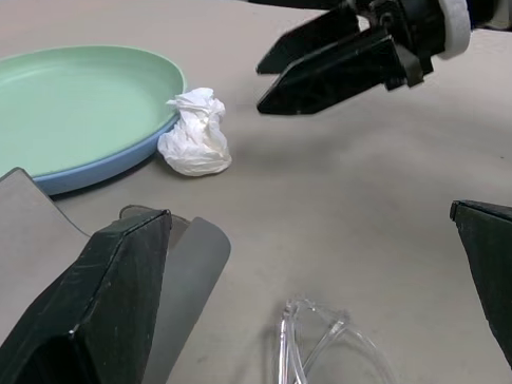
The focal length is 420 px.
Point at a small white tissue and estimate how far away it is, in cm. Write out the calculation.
Pixel: (193, 148)
Endpoints: (160, 136), (220, 129)
Apparent span = sqrt((220 - 160)^2 + (136 - 129)^2) = 60 px
Real span: about 4.0 cm
Depth = focal length * real span / apparent span = 420 * 4.0 / 60 = 28.0 cm
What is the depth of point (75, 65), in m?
0.386
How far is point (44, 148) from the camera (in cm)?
28.6
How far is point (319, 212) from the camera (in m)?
0.247
